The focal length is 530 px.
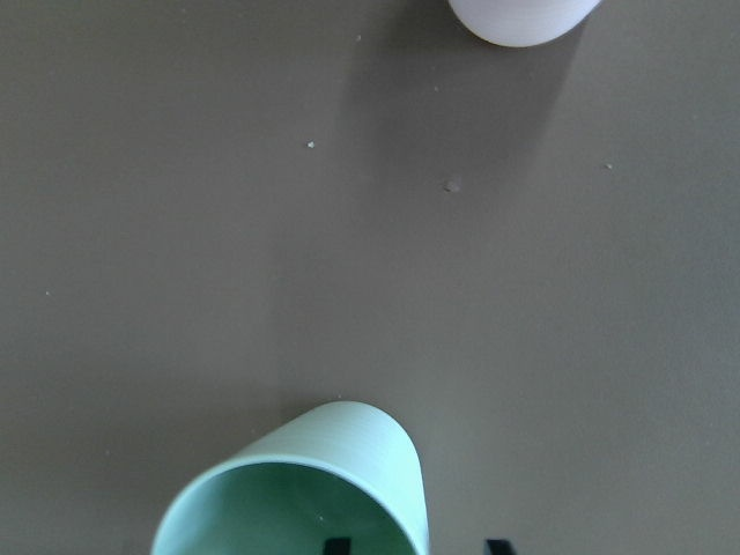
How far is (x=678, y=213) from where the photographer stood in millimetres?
193

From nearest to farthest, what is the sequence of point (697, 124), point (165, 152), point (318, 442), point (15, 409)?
point (318, 442)
point (697, 124)
point (165, 152)
point (15, 409)

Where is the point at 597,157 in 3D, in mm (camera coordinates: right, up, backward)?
(83, 43, -197)

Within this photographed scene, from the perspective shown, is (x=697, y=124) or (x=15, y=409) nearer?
(x=697, y=124)

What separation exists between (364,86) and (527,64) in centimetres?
6.2

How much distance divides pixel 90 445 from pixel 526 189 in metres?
0.219

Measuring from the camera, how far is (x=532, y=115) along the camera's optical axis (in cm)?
20.0

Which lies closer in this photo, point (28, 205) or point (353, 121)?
point (353, 121)

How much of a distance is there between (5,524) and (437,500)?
0.206 m

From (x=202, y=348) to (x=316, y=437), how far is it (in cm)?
8.4

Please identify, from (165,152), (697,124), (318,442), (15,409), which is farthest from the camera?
(15,409)

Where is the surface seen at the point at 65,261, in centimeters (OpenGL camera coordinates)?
(-13.6, 0.6, -23.7)

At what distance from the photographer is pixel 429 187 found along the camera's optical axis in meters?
0.208

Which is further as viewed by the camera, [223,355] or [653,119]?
[223,355]

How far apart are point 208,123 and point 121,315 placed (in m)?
0.092

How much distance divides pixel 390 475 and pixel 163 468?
124 mm

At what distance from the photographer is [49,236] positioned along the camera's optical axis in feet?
0.781

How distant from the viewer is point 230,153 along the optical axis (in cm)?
22.1

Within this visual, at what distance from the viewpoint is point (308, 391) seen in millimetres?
222

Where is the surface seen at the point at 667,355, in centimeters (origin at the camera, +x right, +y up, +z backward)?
(10.9, -2.9, -19.7)

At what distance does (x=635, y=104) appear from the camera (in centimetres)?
19.3

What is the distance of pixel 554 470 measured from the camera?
8.14 inches

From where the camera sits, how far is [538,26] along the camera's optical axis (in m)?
0.183
